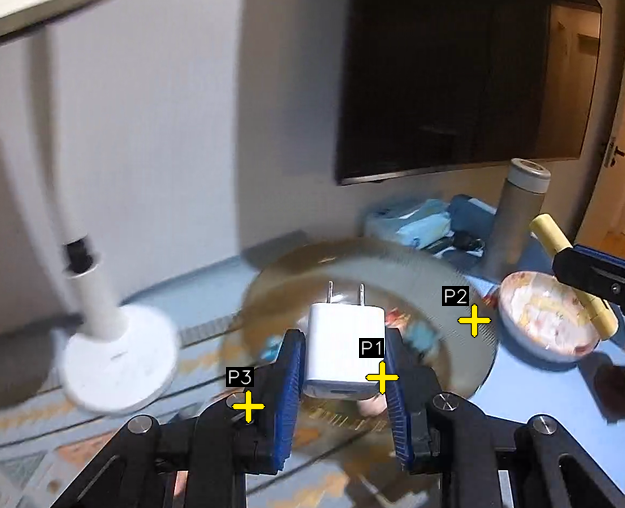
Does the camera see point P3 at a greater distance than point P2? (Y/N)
N
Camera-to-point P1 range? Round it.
approx. 9 centimeters
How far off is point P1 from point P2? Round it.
approx. 30 centimeters
